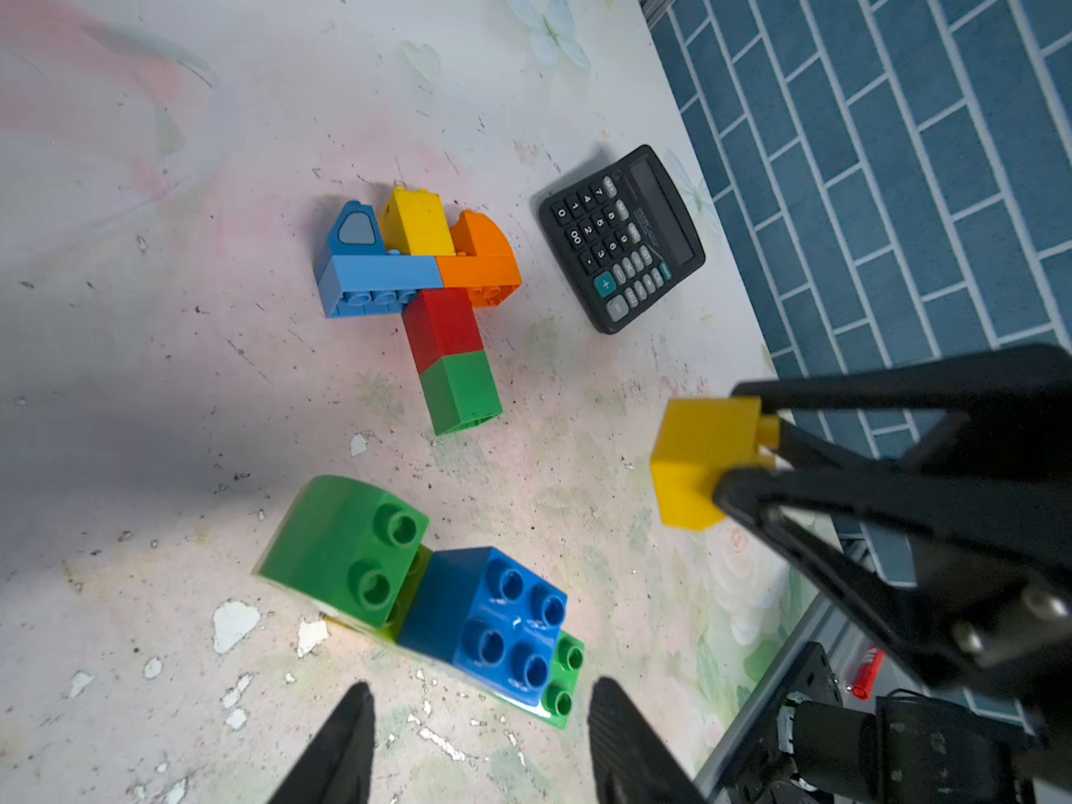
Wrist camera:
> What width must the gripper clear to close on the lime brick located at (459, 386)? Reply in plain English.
My estimate is 4.3 cm.
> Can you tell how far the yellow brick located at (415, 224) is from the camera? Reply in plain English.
That's 26.5 cm.
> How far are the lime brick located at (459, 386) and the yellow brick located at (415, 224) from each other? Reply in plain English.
Roughly 9.5 cm.
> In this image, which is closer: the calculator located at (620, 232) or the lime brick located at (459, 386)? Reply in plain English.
The lime brick sits closer.
